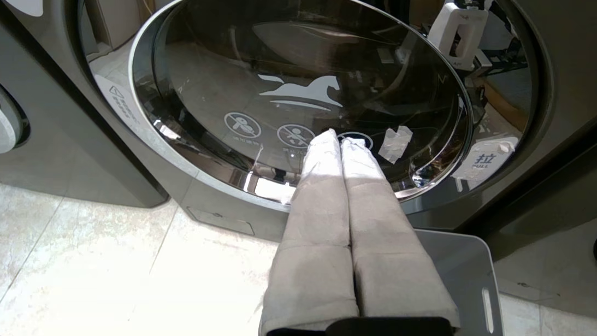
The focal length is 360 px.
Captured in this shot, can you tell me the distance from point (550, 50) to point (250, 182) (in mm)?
479

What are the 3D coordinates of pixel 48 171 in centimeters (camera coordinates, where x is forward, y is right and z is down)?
(86.7, -59.9, 0.8)

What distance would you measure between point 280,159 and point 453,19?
0.345m

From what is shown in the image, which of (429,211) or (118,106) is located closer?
(118,106)

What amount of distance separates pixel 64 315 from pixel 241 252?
46.4 cm

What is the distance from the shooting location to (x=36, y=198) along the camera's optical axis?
1.073 metres

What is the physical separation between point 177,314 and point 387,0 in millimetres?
895

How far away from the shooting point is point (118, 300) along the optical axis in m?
0.933

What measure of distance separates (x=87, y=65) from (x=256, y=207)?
16.30 inches

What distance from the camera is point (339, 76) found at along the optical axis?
1.253ft

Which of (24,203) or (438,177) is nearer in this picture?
(438,177)

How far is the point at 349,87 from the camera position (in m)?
0.395

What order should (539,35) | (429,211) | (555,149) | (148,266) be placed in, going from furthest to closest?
1. (148,266)
2. (429,211)
3. (555,149)
4. (539,35)

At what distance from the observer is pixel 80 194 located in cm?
100.5

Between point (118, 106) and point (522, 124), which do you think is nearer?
point (522, 124)

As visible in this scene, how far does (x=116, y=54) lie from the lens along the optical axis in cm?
40.4

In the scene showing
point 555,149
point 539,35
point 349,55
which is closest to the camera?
point 539,35

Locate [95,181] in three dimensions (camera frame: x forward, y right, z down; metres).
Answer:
(0.891, -0.500, 0.033)

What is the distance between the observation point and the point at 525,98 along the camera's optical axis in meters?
0.346

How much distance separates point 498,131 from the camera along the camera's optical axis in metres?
0.401

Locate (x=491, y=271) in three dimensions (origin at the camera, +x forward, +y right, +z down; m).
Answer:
(0.661, 0.360, 0.193)

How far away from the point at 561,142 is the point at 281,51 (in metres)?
0.336

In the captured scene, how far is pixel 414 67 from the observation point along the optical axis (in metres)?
0.346
